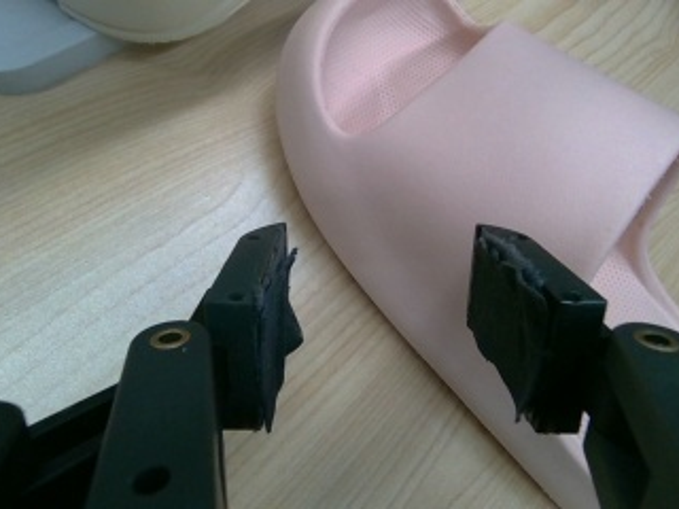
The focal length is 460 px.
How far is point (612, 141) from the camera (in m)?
0.136
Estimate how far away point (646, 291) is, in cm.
19.9
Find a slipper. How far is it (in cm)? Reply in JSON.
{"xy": [453, 130], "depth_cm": 14.8}
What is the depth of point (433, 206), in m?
0.146
